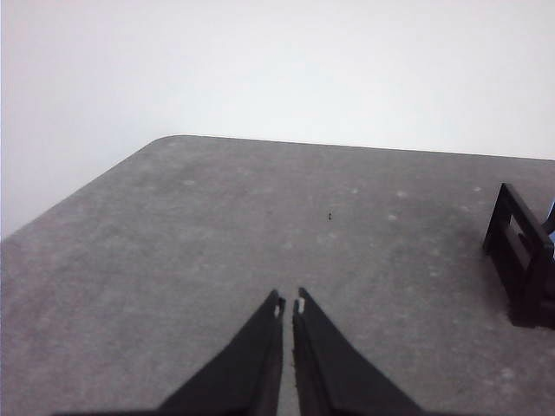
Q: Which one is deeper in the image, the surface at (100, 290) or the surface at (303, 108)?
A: surface at (303, 108)
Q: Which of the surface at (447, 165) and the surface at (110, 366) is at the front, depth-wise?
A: surface at (110, 366)
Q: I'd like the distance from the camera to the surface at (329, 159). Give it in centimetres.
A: 66.7
